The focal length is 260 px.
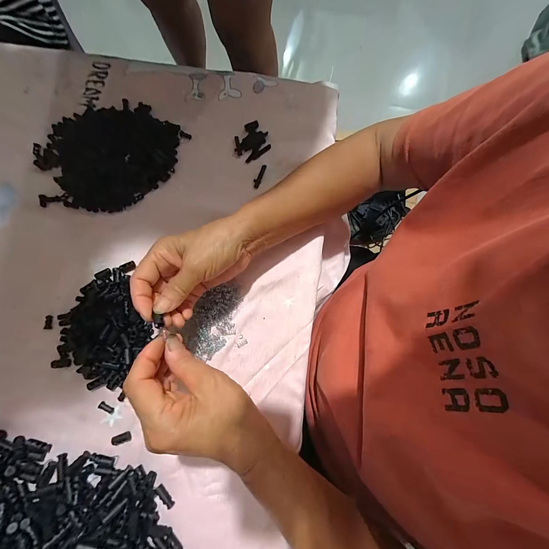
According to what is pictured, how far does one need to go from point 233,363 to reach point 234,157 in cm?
28.6

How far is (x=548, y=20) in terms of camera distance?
98.1 centimetres

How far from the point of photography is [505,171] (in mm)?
197

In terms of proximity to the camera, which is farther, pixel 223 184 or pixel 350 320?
pixel 223 184

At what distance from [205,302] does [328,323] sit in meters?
0.16

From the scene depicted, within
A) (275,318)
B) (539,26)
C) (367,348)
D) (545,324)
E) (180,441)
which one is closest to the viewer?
(545,324)

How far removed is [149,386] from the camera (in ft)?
0.66

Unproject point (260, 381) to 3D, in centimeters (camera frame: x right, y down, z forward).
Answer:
(-1.7, 12.9, 31.8)

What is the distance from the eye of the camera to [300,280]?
13.65 inches

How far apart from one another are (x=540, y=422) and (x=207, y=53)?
0.84 meters

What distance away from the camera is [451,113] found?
24.2 centimetres

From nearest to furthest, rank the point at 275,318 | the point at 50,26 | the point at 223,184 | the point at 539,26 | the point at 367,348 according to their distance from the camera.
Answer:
the point at 367,348, the point at 275,318, the point at 223,184, the point at 50,26, the point at 539,26

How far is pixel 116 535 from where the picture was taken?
10.08 inches

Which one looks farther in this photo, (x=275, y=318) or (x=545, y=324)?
(x=275, y=318)

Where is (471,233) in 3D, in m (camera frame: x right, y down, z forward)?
(0.162, -0.034, 0.216)

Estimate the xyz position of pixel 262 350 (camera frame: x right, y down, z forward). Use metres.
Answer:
(-0.015, 0.095, 0.328)

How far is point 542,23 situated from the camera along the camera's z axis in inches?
39.91

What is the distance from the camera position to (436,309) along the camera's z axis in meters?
0.21

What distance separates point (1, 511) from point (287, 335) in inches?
13.30

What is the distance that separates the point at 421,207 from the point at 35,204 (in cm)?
48.2

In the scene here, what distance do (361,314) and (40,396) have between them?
38.2cm

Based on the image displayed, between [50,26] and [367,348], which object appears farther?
[50,26]

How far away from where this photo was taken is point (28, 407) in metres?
0.30
